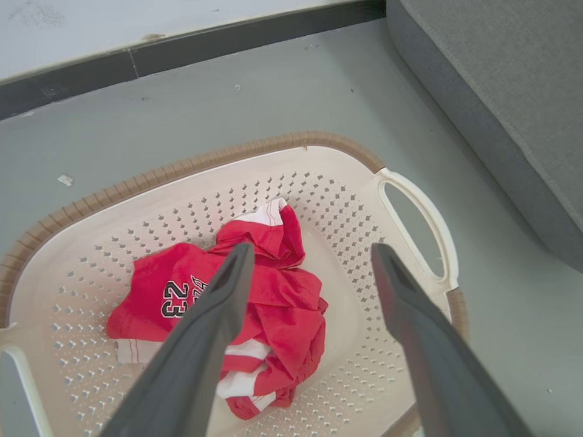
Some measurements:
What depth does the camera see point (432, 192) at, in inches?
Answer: About 18.2 in.
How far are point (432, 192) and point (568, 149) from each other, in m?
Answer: About 0.188 m.
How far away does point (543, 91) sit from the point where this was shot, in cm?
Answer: About 29.5 cm.
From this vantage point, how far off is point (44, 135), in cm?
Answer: About 36.1 cm.
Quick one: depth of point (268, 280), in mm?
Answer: About 295 mm.
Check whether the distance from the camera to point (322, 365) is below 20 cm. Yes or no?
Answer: No.
